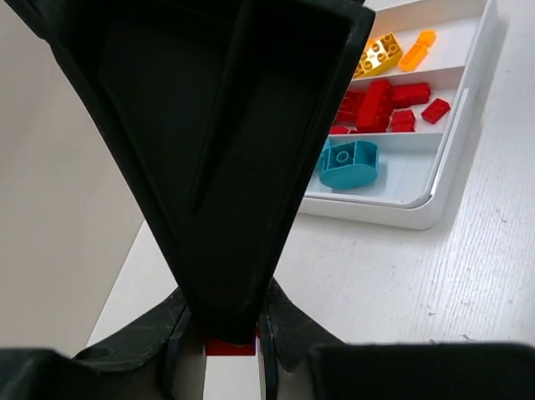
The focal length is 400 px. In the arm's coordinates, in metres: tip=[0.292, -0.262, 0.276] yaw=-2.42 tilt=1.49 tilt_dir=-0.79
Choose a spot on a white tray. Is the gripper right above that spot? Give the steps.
White tray: at (418, 163)
Where the gripper would land: (424, 392)
Gap right in the picture ≈ 0.051 m
Gap up in the picture ≈ 0.216 m
Picture right, in the arm's axes = (cos(yaw), sin(yaw)) = (cos(-2.42), sin(-2.42)) = (-0.751, -0.661)
Picture up, in the arm's axes = (-sin(yaw), cos(yaw)) = (0.661, -0.751)
Move = gap right × picture right + gap up × picture up = 0.051 × (-0.751, -0.661) + 0.216 × (0.661, -0.751) = (0.104, -0.196) m
New position = tip + move = (0.292, -0.262) + (0.104, -0.196) = (0.396, -0.458) m
Distance to move = √(0.104² + (-0.196)²) = 0.222 m
Lined up (within 0.02 m)? 0.222 ≥ 0.02, so no
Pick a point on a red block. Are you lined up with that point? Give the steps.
Red block: at (440, 107)
Where the gripper would land: (424, 392)
Gap right in the picture ≈ 0.089 m
Gap up in the picture ≈ 0.269 m
Picture right, in the arm's axes = (cos(yaw), sin(yaw)) = (cos(-2.42), sin(-2.42)) = (-0.751, -0.661)
Picture up, in the arm's axes = (-sin(yaw), cos(yaw)) = (0.661, -0.751)
Move = gap right × picture right + gap up × picture up = 0.089 × (-0.751, -0.661) + 0.269 × (0.661, -0.751) = (0.111, -0.261) m
New position = tip + move = (0.292, -0.262) + (0.111, -0.261) = (0.403, -0.523) m
Distance to move = √(0.111² + (-0.261)²) = 0.284 m
Lined up (within 0.02 m)? 0.284 ≥ 0.02, so no
